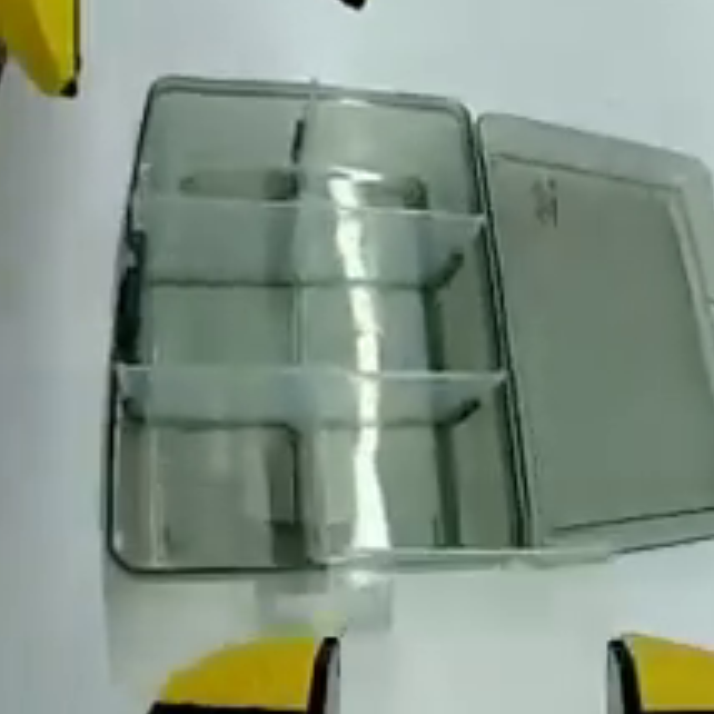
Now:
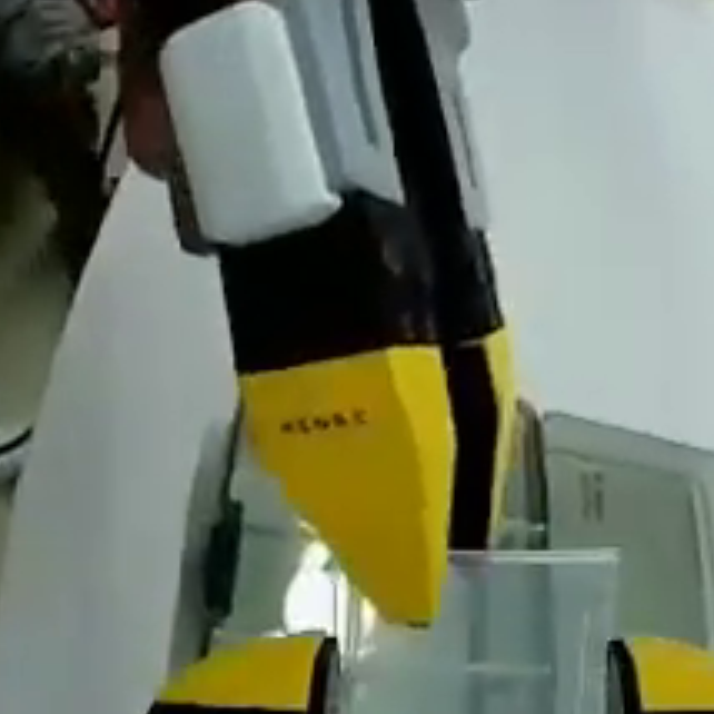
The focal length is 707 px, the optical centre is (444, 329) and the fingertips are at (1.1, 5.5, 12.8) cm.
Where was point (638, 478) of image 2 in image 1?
[601, 186]
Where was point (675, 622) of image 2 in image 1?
[662, 338]
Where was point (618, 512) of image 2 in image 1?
[579, 218]
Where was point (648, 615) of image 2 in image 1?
[627, 329]
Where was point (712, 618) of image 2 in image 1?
[706, 336]
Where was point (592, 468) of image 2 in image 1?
[544, 174]
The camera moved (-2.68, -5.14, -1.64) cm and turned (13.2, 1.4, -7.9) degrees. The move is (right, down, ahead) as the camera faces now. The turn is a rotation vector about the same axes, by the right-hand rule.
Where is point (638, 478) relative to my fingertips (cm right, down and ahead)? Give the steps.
Match in image 1: (601, 186)
Lens distortion: too large to triangulate
Depth ≈ 31.4 cm
Right of the camera ≈ 9.0 cm
Down from the camera ≈ 6.9 cm
Offset = (right, down, depth) - fingertips = (9.0, 6.9, 31.4) - (1.1, 5.5, 12.8) = (7.9, 1.4, 18.6) cm
Is that point where the fingertips would close? no
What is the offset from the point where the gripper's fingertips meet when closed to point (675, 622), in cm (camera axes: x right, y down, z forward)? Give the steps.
Match in image 1: (662, 338)
Lens distortion: too large to triangulate
Depth ≈ 29.1 cm
Right of the camera ≈ 10.6 cm
Down from the camera ≈ 13.4 cm
Offset = (right, down, depth) - fingertips = (10.6, 13.4, 29.1) - (1.1, 5.5, 12.8) = (9.5, 7.9, 16.3) cm
Is that point where the fingertips would close? no
